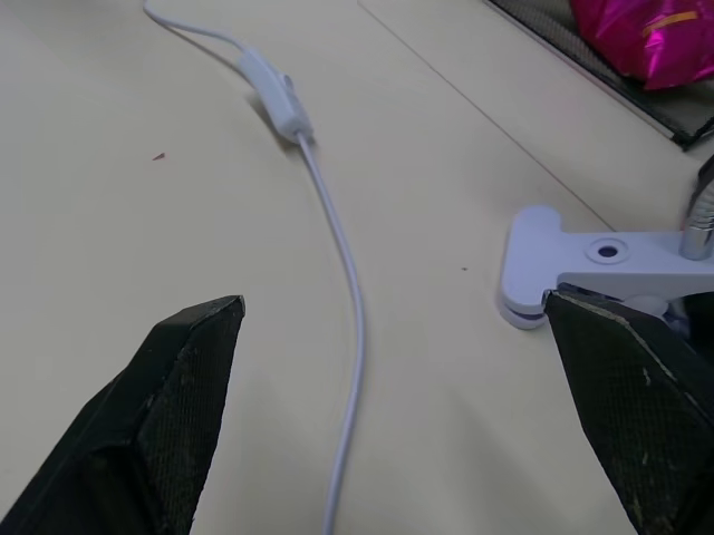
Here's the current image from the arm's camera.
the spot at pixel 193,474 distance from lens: 0.07 metres
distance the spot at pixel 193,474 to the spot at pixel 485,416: 0.13 metres
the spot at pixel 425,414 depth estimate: 0.17 metres
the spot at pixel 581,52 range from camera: 0.41 metres
